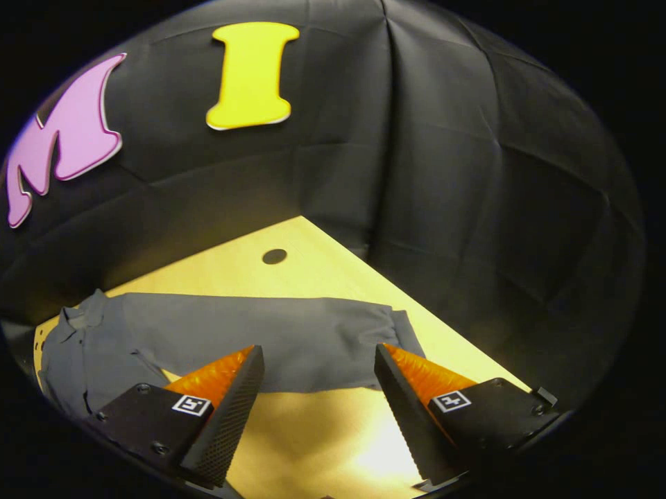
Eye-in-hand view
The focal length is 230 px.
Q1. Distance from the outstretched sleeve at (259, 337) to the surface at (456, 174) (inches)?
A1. 21.2 inches

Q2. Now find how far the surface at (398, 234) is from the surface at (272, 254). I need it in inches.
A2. 13.3 inches

